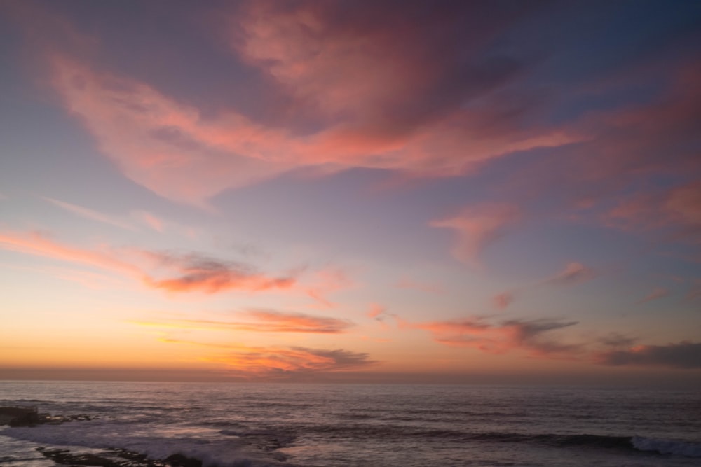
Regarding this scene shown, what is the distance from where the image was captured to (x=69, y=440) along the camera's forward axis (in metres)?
32.4

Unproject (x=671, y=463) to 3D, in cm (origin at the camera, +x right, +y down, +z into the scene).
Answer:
(2286, 1639, 3014)

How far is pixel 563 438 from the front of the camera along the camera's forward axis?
39438 millimetres

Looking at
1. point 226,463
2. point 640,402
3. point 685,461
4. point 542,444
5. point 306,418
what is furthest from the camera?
point 640,402

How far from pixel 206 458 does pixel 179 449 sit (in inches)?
136

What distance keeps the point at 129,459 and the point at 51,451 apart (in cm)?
644

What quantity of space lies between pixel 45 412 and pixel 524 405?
237 feet

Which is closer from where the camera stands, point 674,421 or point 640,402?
point 674,421

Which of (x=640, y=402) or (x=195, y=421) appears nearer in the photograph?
(x=195, y=421)

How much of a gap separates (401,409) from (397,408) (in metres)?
2.84

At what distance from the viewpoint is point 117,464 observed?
24.3 metres

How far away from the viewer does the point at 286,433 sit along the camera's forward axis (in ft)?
132

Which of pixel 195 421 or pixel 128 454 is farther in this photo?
pixel 195 421

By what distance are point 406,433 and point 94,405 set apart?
53.3 meters

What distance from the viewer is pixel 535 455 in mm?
31719

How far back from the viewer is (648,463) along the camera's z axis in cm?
2973

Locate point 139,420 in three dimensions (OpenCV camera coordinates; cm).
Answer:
(-2382, 2117, 4781)

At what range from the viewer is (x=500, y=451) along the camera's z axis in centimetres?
3331

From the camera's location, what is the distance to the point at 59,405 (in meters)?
66.4

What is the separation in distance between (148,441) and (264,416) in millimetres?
26200

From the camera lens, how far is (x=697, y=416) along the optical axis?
56.7 m

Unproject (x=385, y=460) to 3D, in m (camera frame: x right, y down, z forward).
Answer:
(2.37, 15.23, 28.34)

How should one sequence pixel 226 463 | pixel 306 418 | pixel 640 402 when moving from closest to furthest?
pixel 226 463, pixel 306 418, pixel 640 402
